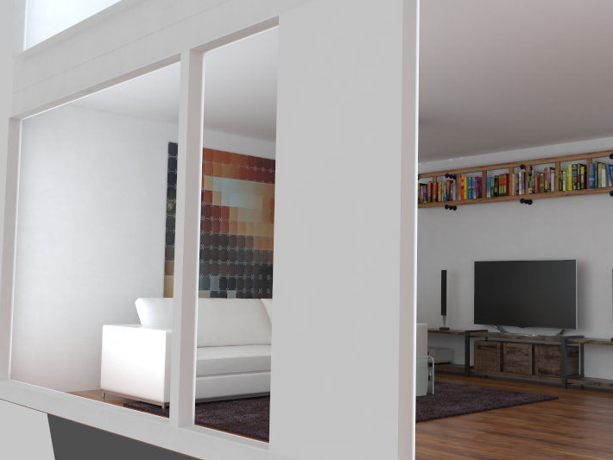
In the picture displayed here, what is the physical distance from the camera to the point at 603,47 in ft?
16.0

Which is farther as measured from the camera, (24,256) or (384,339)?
(24,256)

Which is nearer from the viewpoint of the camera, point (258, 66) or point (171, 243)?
point (258, 66)

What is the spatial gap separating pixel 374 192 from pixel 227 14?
1.63 meters

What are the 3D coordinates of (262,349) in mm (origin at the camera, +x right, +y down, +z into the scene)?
(-366, 1008, 6431)

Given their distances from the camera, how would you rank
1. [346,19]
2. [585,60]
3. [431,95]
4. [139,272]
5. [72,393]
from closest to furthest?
[346,19] < [585,60] < [431,95] < [72,393] < [139,272]

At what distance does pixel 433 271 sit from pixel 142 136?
3.89 metres

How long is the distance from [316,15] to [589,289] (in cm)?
528

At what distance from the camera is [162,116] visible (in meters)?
7.15

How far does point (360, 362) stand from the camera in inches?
126

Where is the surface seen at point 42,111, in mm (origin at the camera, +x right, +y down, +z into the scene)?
(-2037, -913, 5967)

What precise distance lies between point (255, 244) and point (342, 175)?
15.8 feet

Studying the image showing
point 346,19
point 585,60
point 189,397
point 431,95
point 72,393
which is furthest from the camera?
point 72,393

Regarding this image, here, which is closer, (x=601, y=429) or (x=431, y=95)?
(x=601, y=429)

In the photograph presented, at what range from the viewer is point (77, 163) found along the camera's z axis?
6.81 m

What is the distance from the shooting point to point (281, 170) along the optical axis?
3.65 meters

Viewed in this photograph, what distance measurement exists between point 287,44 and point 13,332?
13.0 ft

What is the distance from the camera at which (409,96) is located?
3153mm

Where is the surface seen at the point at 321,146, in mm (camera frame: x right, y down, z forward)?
(68, -377, 3454)

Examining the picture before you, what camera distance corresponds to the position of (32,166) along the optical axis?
21.4 ft

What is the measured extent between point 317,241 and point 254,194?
15.6ft

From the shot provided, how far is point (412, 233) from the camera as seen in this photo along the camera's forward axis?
123 inches

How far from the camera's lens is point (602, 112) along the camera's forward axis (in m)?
6.62
